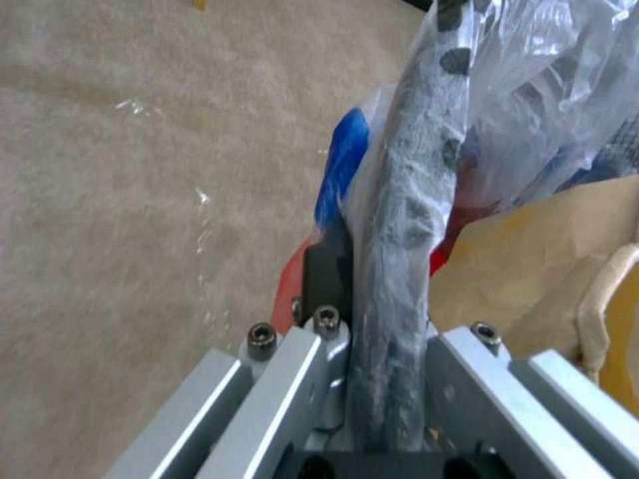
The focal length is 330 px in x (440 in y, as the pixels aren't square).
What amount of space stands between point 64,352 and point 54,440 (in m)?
0.07

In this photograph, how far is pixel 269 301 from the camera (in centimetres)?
54.4

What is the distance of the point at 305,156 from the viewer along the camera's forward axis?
0.73 meters

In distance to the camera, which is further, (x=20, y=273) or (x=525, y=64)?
(x=20, y=273)

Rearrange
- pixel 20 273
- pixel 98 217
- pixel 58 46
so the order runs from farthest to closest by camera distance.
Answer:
pixel 58 46 → pixel 98 217 → pixel 20 273

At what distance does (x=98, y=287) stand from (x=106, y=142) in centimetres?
19.5

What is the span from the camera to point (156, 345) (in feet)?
1.44

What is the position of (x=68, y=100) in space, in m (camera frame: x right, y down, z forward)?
(-0.405, -0.167, 0.524)

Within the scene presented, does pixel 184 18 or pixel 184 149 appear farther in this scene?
pixel 184 18

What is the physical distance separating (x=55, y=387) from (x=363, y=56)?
1.01 m

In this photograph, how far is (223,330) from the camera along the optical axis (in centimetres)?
49.0

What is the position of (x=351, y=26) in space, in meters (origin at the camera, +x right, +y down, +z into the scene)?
(0.110, -0.541, 1.109)

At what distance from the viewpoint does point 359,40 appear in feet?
3.59

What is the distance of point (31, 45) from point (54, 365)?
16.27 inches

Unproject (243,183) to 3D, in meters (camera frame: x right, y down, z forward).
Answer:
(-0.142, -0.077, 0.621)

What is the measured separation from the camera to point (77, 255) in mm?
440

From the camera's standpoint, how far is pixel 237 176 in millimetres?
621

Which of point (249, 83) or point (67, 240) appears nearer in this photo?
point (67, 240)

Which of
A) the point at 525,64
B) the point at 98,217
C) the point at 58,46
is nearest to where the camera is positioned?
the point at 525,64

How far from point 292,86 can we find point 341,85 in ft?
0.56

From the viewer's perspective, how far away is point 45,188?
1.492ft

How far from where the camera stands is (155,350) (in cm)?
43.7

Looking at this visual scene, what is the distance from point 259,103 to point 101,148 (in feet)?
1.08
